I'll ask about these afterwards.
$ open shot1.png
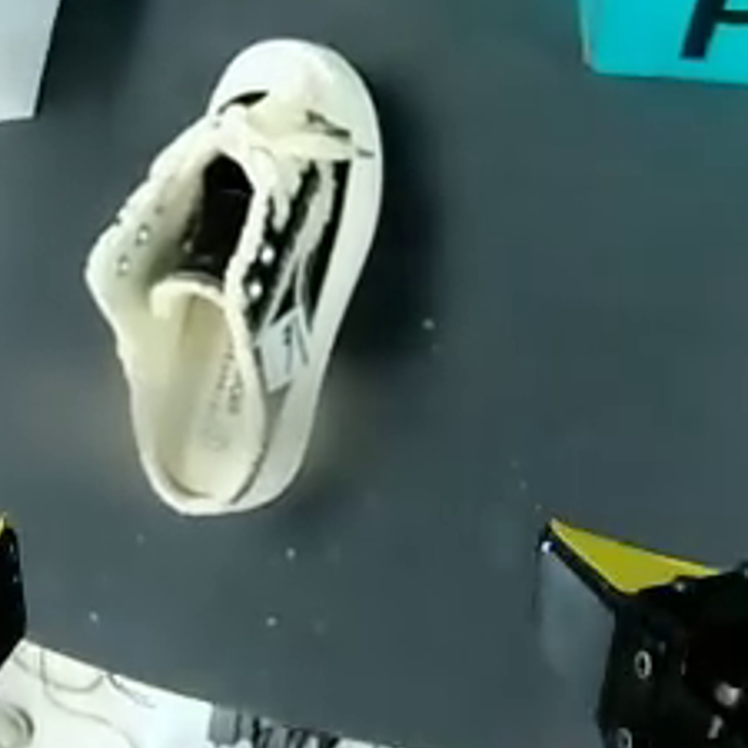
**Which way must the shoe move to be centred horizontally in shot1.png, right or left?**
right

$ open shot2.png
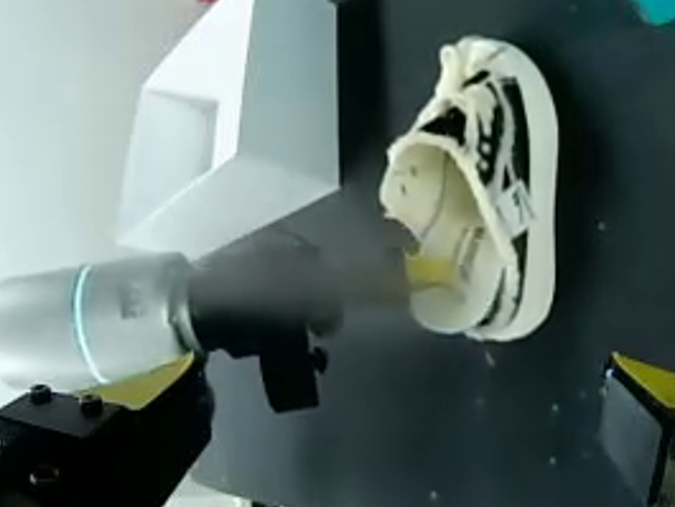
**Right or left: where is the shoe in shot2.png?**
right

